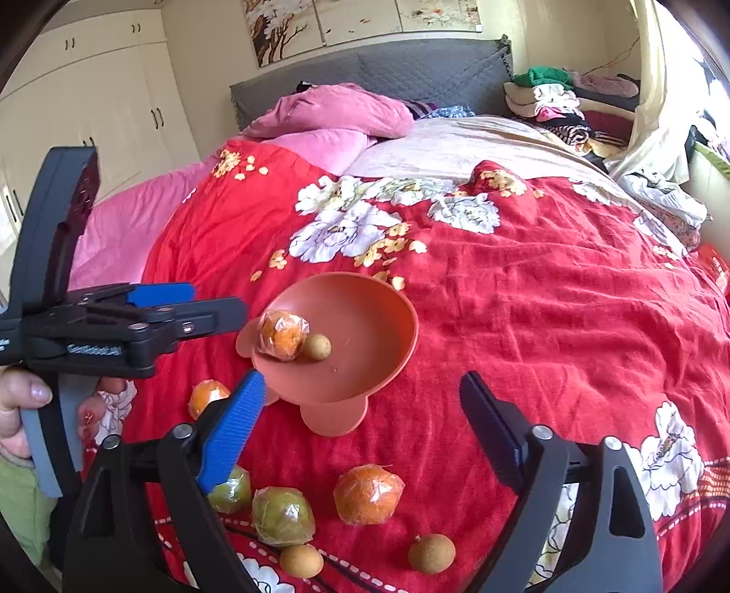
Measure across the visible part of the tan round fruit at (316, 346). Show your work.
Real span ≈ 2.3 cm
Opposite edges: (305, 341), (330, 352)
Span in the image = √((330 − 305)² + (352 − 341)²) = 27 px
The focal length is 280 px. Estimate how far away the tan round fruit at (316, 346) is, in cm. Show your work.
Depth = focal length × real span ÷ span in the image = 280 × 2.3 ÷ 27 = 23.9 cm
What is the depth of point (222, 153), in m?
0.446
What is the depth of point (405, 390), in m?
0.191
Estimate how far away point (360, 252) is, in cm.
32.8
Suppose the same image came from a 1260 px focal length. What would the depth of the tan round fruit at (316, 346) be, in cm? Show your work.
Depth = focal length × real span ÷ span in the image = 1260 × 2.3 ÷ 27 = 107.3 cm
